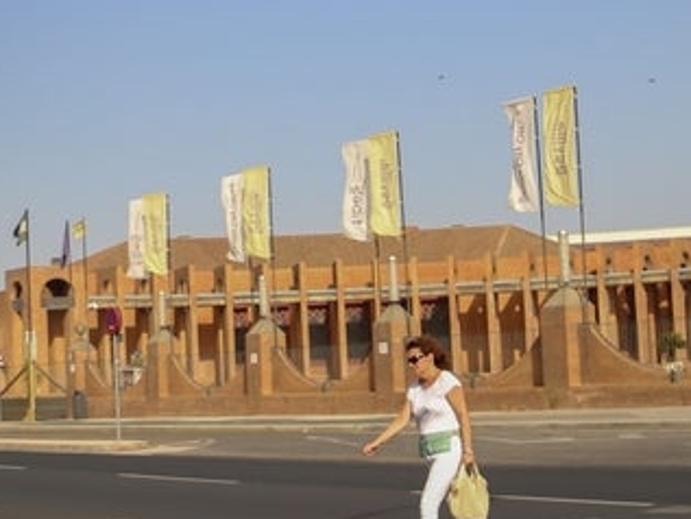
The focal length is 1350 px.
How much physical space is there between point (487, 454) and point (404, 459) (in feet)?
5.61

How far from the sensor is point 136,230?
191 feet

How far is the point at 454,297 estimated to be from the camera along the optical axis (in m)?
73.3

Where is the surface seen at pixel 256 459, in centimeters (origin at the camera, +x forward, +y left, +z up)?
(2757, 183, -409)

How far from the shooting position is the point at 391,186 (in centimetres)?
4601

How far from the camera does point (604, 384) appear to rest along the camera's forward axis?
40.4m

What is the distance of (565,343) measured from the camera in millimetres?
41011

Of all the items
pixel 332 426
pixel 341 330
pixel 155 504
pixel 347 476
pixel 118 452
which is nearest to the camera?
pixel 155 504

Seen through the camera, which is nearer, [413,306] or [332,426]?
[332,426]

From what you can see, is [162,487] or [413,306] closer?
[162,487]

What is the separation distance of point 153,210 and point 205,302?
71.4 feet

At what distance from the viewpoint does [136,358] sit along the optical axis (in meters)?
78.8

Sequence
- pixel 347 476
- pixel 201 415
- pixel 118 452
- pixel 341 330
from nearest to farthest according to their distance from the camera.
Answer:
pixel 347 476 → pixel 118 452 → pixel 201 415 → pixel 341 330

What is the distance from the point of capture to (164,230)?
5742 centimetres

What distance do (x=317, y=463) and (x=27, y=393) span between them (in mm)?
41337

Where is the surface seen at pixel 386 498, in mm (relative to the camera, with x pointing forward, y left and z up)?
(17335, -535, -3080)

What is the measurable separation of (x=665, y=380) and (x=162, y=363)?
24.6 meters

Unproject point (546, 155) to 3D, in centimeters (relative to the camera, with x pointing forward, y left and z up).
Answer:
(4150, -610, 313)

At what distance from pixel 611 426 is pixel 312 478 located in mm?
13577

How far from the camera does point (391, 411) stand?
45565 mm

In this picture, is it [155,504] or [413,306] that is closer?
[155,504]

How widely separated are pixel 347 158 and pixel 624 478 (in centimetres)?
2979

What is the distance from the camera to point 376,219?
46.6m
